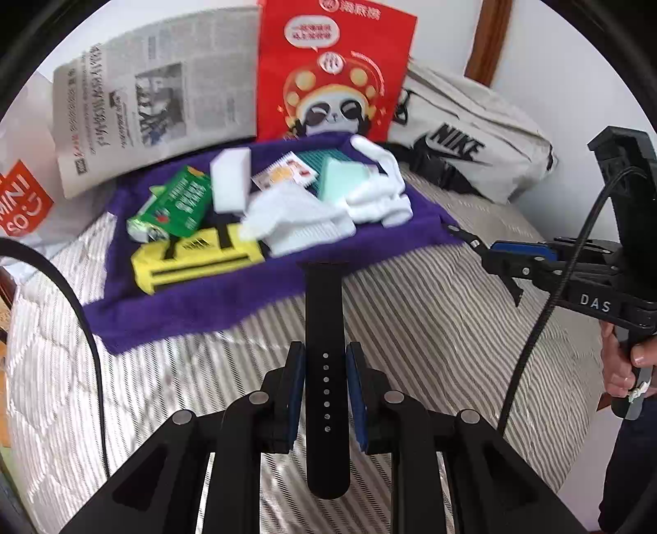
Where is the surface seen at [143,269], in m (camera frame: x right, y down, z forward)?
(-0.134, -0.011, 0.152)

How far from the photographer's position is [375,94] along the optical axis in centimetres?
30.3

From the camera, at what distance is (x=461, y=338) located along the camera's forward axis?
209 millimetres

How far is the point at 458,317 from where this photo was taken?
8.71 inches

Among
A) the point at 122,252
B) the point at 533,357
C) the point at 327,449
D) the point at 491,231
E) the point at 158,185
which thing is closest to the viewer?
the point at 327,449

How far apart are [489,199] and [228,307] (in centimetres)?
46.7

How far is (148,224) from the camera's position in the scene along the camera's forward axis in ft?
0.637

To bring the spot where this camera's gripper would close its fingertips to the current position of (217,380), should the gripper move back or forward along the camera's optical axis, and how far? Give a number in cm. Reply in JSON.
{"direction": "forward", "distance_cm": 3.2}

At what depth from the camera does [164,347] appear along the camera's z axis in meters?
0.167

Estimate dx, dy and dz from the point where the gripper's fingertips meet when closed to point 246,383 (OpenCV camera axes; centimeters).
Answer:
(-5.6, 3.6, 3.4)

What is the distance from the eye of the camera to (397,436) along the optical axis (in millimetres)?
62

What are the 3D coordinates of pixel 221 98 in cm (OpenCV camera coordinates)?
(-12.9, -23.2, 23.2)

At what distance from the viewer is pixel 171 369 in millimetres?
159

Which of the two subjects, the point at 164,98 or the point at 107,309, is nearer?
the point at 107,309

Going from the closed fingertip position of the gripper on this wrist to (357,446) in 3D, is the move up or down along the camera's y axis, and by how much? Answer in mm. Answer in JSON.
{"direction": "down", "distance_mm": 77}

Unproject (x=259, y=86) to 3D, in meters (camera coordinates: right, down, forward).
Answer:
(-0.083, -0.255, 0.243)

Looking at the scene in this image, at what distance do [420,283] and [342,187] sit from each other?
0.124 m

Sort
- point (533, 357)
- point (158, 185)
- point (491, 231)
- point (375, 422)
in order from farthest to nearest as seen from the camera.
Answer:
point (491, 231) > point (158, 185) > point (533, 357) > point (375, 422)

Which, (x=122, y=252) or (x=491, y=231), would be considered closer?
(x=122, y=252)

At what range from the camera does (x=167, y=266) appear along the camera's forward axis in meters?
0.158

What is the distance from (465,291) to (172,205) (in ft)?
1.024

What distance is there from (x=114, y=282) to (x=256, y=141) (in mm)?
264

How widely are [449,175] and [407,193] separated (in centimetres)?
14.2

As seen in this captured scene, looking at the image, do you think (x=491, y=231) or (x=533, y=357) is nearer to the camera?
(x=533, y=357)

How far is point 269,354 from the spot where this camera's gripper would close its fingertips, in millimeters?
67

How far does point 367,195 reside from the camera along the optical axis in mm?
237

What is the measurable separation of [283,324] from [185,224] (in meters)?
0.129
